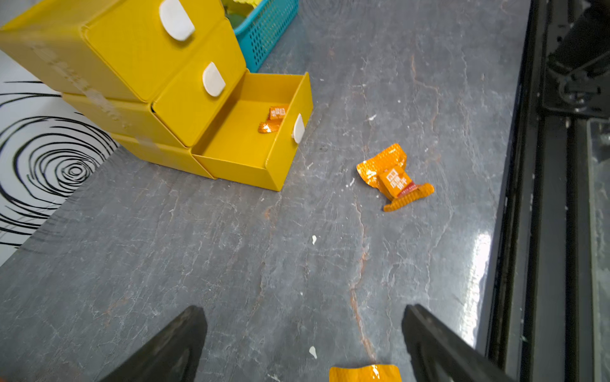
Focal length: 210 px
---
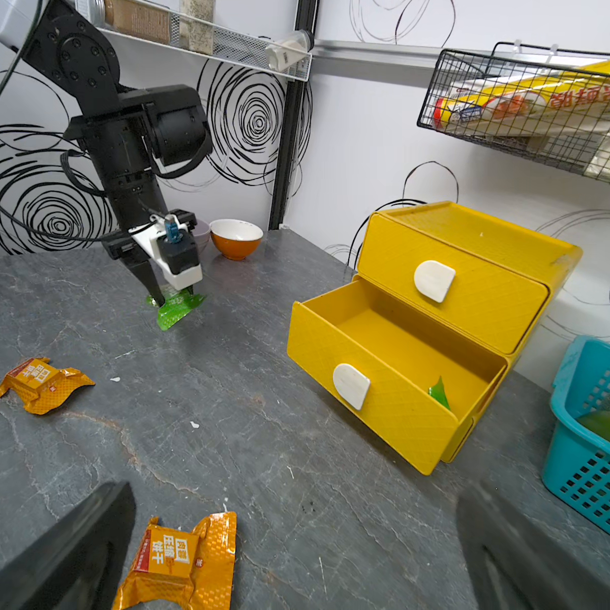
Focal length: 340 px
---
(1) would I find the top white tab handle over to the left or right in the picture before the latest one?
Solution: left
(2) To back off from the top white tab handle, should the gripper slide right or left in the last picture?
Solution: left
